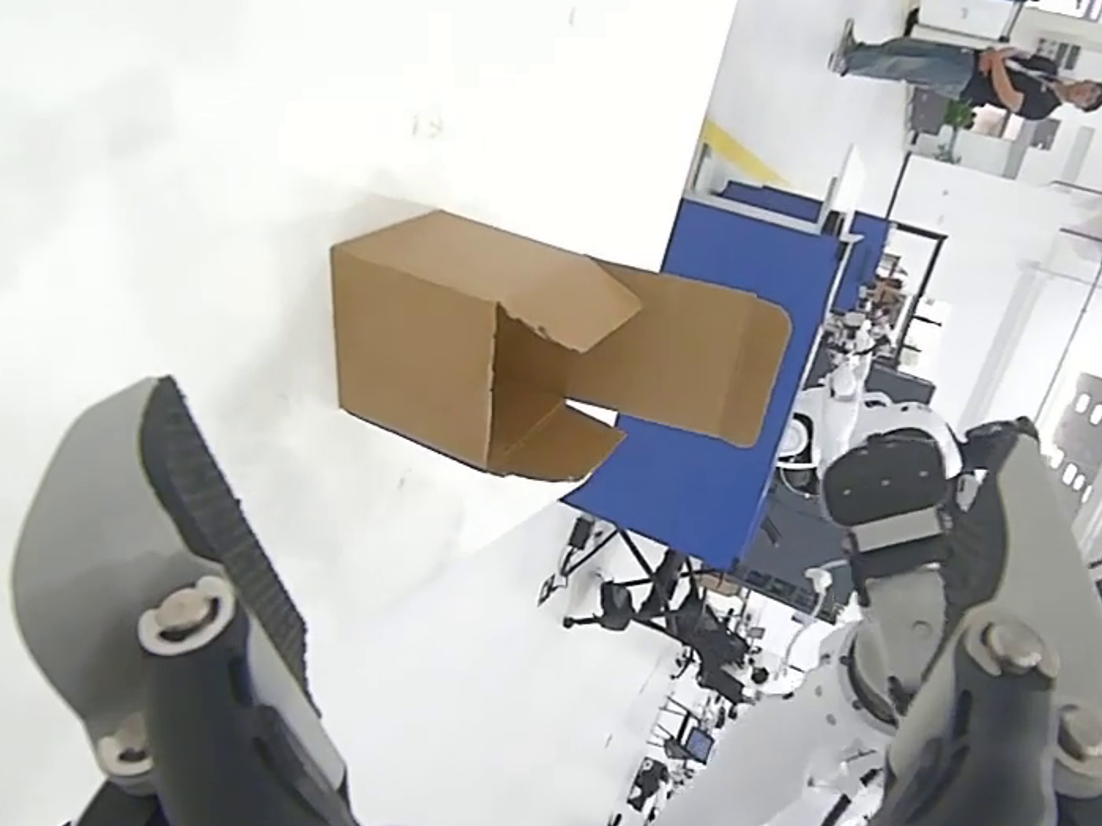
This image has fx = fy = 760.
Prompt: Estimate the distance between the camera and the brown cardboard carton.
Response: Around 29.9 cm.

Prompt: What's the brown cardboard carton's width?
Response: Around 10.5 cm.

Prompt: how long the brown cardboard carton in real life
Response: Around 20.6 cm.

